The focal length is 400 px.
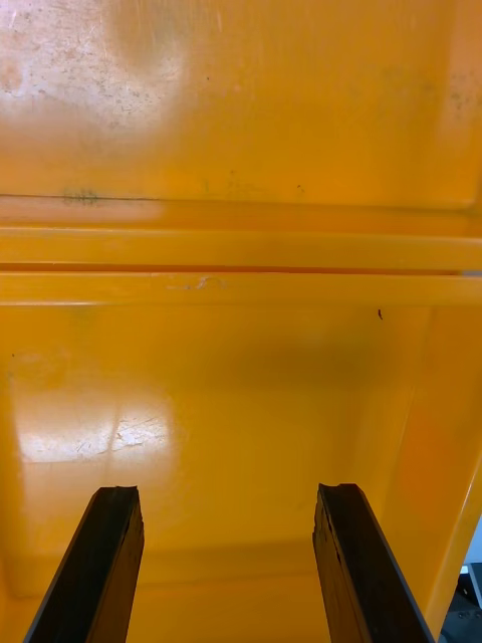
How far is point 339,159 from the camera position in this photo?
217 millimetres

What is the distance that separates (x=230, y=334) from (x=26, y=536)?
0.716ft

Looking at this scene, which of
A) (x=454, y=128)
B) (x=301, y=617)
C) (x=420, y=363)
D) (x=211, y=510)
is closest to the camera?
(x=454, y=128)

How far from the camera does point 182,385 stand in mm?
257

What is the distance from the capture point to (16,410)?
25.0cm

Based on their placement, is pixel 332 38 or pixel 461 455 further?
pixel 461 455

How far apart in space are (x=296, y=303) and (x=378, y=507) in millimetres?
237

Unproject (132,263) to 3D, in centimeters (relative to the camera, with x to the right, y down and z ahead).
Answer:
(-4.1, -2.0, 16.2)

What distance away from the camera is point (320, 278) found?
172 mm

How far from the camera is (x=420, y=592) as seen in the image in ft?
0.921

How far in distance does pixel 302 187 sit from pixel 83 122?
0.119 metres

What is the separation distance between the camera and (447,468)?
249 millimetres

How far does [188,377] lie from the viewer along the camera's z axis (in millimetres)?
255

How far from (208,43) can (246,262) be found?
0.373ft

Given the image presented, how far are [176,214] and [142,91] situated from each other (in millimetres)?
61

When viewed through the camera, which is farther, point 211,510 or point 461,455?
point 211,510

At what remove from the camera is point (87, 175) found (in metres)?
0.205

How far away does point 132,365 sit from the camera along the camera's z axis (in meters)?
0.247

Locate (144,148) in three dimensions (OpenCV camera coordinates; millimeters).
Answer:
(-45, -85, 204)

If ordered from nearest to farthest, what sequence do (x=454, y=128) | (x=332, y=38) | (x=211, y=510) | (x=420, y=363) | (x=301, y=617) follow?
(x=332, y=38)
(x=454, y=128)
(x=420, y=363)
(x=211, y=510)
(x=301, y=617)

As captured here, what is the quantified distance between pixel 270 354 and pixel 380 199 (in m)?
0.114

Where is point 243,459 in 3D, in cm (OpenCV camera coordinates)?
(0.9, 10.7, 28.5)
